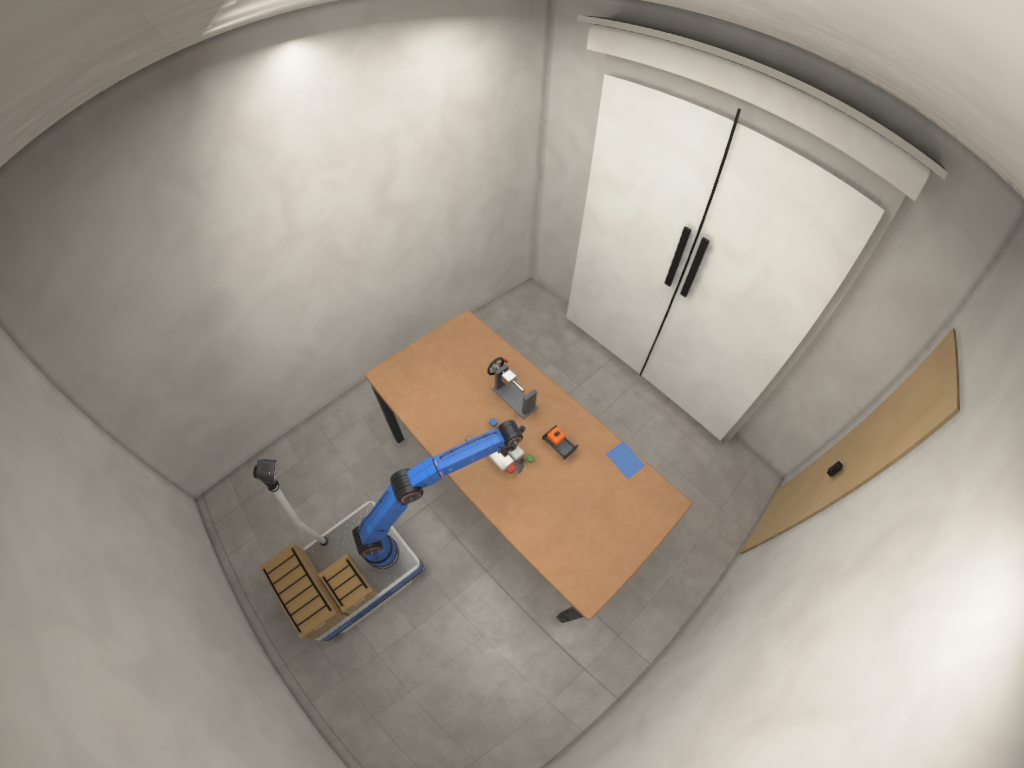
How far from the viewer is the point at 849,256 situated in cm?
147.5

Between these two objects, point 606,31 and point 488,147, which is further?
point 488,147

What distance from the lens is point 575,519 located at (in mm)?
1849

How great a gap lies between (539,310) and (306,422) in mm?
2285

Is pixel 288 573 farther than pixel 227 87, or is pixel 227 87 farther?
pixel 288 573

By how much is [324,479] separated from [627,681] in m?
2.48

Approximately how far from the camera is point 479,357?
2.40m

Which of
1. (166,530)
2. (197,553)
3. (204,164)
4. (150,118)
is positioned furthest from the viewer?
(197,553)

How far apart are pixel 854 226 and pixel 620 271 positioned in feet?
5.52

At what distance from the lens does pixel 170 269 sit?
1.55m

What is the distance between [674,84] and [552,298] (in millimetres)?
2368

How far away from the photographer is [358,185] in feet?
6.94

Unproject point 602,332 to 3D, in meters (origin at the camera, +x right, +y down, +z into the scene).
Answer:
(0.760, -0.433, 3.371)

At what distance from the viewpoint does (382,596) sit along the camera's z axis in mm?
2084

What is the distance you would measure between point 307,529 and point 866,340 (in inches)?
132.96

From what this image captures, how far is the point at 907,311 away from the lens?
145.7cm

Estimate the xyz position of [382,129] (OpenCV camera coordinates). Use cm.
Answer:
(-74.4, -146.1, 196.1)

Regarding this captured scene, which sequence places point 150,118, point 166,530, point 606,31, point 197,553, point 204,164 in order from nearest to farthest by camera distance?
point 150,118
point 204,164
point 606,31
point 166,530
point 197,553

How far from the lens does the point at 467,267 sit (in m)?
3.30

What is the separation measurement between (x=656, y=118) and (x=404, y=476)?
2270mm

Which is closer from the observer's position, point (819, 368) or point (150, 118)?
point (150, 118)

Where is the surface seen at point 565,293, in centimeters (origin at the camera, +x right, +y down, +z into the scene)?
(50.5, -85.5, 378.7)

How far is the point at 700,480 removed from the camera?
2.81m
